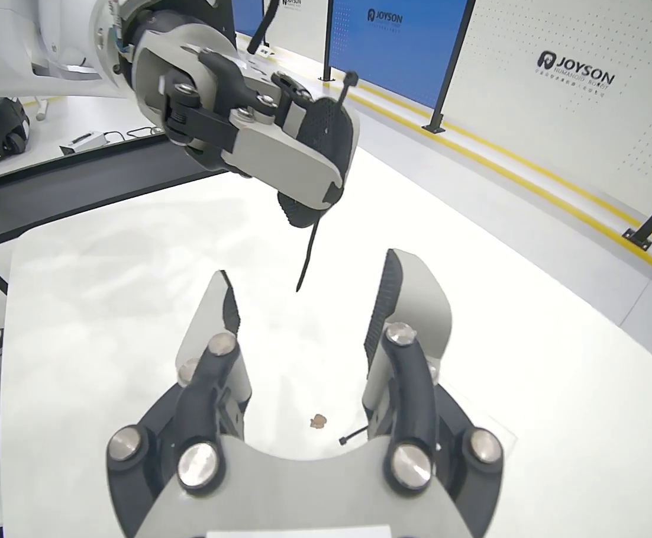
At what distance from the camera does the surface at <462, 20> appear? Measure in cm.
137.3 centimetres.
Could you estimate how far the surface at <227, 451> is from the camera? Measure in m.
0.062 metres.
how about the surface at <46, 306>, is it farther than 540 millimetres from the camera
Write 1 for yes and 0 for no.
0
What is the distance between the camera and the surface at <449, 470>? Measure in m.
0.069 metres.
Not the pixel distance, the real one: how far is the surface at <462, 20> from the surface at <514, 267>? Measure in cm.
166.5 centimetres.
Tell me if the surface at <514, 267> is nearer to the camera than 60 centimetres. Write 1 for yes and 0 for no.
1
